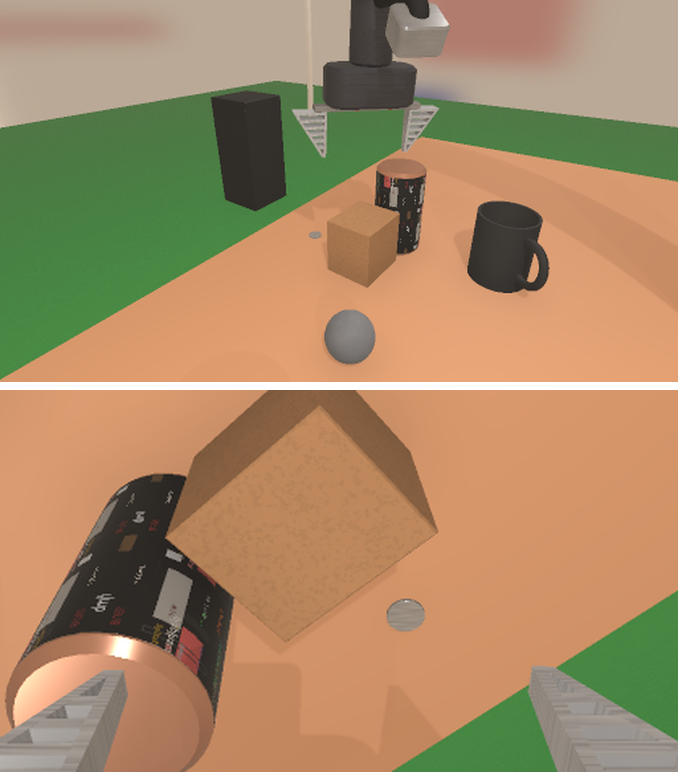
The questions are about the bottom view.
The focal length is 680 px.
Question: Which way to the can from the tool tip, left or right?
Answer: left

Question: Left or right: where is the coin relative to the jaws?
Answer: Right for the coin.

Question: How big a vertical shift, in the gripper's own frame, aims the gripper at the box?
Answer: 0.4 cm up in the wrist view.

Question: Going 8 cm along the direction the fingers point: short of the can still?
Answer: Nope

Question: Work out how far left or right the box is from the claw.
Answer: Should be 0.7 cm to the left.

Question: how far away is the coin from the camera in this shot
Answer: Roughly 33.8 cm.

